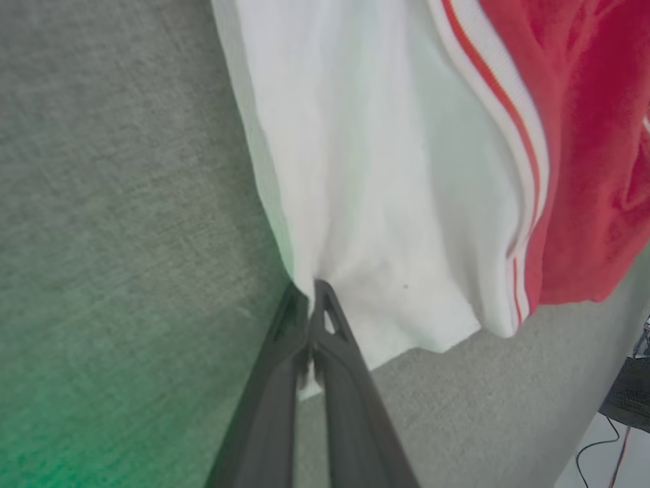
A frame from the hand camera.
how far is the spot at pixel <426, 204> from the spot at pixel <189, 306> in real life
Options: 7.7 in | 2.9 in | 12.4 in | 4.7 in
2.9 in
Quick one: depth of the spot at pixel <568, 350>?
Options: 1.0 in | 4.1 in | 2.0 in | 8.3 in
8.3 in
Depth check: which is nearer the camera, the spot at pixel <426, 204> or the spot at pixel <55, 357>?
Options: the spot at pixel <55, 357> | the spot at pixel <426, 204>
the spot at pixel <55, 357>
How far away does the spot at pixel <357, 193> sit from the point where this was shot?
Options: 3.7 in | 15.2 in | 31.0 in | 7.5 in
3.7 in
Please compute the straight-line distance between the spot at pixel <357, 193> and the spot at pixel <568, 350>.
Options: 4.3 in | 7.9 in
7.9 in
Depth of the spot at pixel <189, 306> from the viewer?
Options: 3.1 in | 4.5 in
3.1 in
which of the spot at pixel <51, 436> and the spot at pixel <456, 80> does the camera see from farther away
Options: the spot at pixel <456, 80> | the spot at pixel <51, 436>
the spot at pixel <456, 80>
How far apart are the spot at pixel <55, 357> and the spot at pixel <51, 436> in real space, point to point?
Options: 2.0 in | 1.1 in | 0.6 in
0.6 in
